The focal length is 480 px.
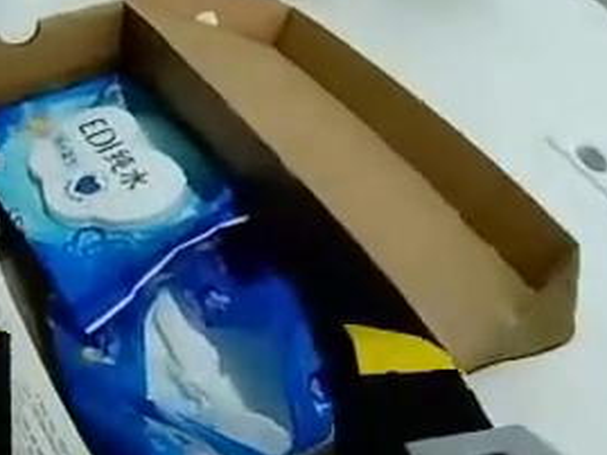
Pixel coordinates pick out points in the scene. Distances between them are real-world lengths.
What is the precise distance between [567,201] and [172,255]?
319 millimetres

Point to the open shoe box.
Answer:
[418, 208]

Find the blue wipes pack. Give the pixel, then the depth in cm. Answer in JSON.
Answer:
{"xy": [107, 185], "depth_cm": 23.3}

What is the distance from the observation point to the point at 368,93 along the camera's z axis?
34.1 cm

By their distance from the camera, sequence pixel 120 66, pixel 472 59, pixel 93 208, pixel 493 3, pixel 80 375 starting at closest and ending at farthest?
pixel 80 375 → pixel 93 208 → pixel 120 66 → pixel 472 59 → pixel 493 3

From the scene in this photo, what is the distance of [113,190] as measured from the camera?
23.0 centimetres

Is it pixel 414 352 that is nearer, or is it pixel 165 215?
pixel 414 352

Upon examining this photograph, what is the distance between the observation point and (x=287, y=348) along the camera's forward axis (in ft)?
0.62

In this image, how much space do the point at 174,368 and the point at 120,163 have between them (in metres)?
0.12

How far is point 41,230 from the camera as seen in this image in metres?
0.21

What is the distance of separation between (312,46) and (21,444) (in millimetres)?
342

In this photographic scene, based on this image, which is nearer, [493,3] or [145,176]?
[145,176]

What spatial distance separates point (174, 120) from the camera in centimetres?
26.9

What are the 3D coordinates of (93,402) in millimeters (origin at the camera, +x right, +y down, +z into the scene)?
(-71, 68, 156)

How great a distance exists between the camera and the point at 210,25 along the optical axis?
0.34 m

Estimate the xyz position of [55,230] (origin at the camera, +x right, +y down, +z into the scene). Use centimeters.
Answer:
(-12.0, 0.5, 21.1)

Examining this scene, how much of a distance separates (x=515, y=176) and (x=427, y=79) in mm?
135

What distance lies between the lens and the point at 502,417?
0.769 ft

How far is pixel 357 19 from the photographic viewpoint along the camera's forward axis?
1.632 ft
